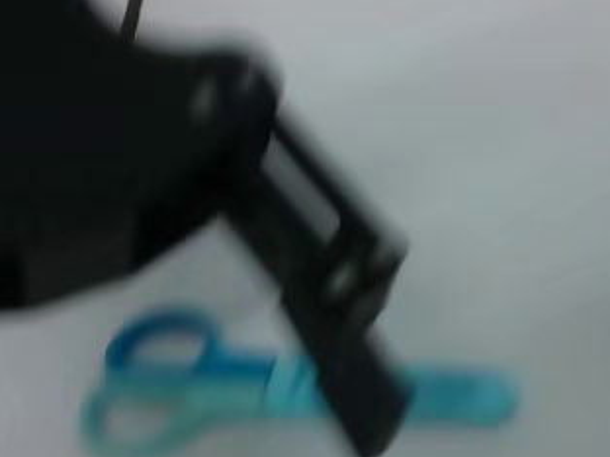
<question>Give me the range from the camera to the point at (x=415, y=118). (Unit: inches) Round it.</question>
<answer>16</answer>
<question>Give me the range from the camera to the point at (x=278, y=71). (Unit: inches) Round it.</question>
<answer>17</answer>
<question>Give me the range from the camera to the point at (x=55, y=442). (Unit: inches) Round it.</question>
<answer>13</answer>
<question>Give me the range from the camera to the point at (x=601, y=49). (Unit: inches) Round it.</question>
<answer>15</answer>
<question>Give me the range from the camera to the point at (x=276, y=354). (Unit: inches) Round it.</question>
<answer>13</answer>
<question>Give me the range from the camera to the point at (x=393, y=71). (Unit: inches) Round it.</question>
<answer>16</answer>
